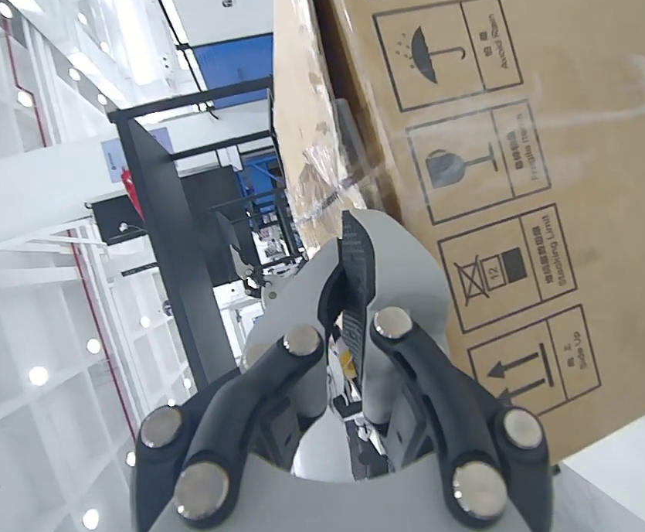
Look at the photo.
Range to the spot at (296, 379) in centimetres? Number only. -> 8.1
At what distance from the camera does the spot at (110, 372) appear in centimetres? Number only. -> 495.4
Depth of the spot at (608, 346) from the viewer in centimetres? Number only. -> 12.8
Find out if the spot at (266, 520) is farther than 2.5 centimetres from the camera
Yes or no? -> yes
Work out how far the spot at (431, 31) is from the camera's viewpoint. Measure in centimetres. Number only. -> 11.2
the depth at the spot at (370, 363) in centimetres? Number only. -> 8.6
